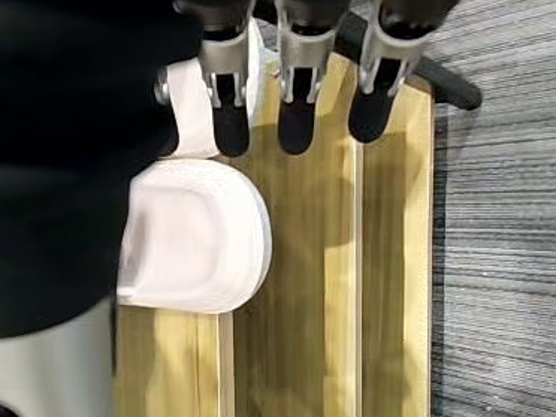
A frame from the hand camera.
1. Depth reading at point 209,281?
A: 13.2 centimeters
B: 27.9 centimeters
B
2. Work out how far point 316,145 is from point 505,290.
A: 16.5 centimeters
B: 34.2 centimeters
B
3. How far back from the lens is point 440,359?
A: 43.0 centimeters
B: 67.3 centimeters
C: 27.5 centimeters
B
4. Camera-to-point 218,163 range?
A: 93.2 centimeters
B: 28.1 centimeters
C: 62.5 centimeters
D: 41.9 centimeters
B
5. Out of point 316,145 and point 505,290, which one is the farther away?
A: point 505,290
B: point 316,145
A
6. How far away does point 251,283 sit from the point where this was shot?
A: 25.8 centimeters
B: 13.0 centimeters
A
